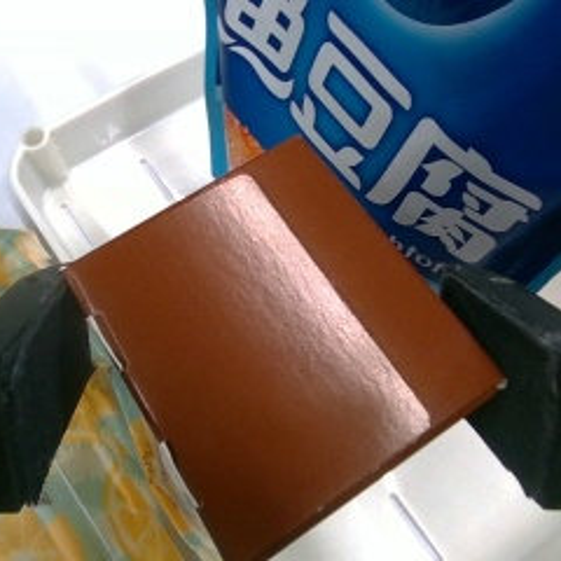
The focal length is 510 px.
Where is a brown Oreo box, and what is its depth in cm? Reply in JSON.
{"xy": [298, 354], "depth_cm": 8.0}
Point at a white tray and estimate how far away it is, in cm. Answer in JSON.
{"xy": [104, 169], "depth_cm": 31.2}
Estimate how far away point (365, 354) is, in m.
0.08
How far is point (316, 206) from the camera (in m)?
0.09
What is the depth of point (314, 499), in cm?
7.3
